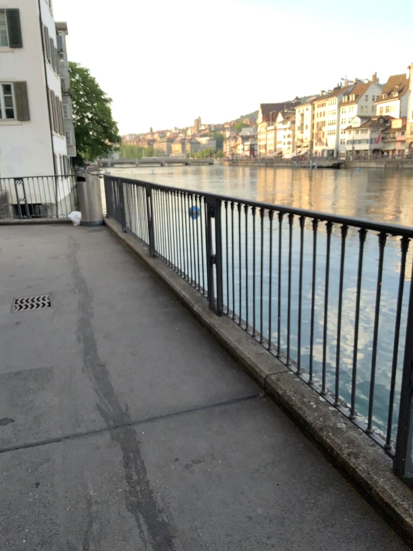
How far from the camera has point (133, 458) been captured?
7.42 feet

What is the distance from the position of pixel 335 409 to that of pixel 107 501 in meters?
1.17

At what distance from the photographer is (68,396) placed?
9.41 ft

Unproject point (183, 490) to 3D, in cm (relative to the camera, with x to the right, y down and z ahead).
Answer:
(-11, 95, 204)

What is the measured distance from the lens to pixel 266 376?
2.79 m

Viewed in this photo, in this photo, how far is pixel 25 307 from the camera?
4723 mm

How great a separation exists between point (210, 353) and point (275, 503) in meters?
1.58

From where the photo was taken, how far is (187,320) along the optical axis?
4172 millimetres

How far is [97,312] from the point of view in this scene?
14.7 ft

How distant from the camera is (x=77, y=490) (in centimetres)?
205

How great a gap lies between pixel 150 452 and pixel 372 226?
1.50 meters

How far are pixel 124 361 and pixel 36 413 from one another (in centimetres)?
78

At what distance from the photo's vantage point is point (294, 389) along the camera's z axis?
8.50 ft

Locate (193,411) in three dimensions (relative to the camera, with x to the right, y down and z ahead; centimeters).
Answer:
(-8, 79, 266)

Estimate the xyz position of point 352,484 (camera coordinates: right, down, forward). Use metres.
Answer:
(0.64, 0.92, 2.04)

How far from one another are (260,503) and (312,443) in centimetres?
50

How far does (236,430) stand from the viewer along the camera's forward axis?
2.46m
